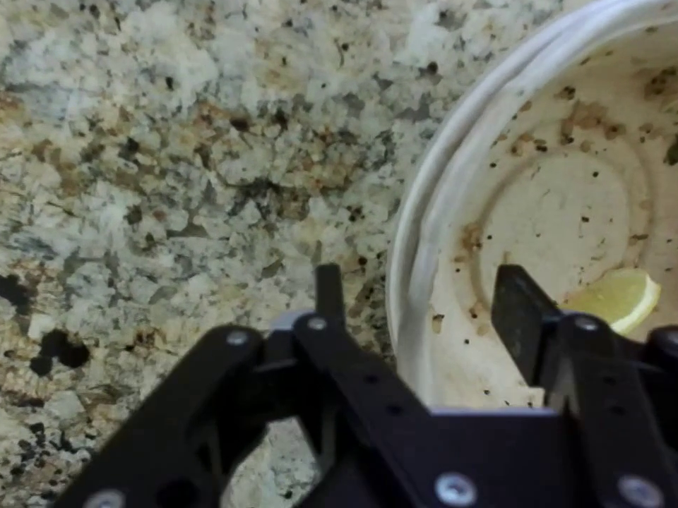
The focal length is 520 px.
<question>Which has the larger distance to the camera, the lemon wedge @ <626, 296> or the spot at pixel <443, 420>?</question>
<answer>the lemon wedge @ <626, 296></answer>
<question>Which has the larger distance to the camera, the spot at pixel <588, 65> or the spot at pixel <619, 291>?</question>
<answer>the spot at pixel <619, 291></answer>
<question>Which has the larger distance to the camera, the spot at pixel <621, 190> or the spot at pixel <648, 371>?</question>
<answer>the spot at pixel <621, 190></answer>
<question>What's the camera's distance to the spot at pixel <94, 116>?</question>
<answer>21.4 cm</answer>
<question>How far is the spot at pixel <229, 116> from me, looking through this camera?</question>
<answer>22.1 cm</answer>
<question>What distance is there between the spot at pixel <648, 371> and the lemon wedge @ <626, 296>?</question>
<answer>14.0 cm</answer>
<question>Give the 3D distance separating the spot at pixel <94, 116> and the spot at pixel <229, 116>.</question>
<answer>5.5 cm</answer>
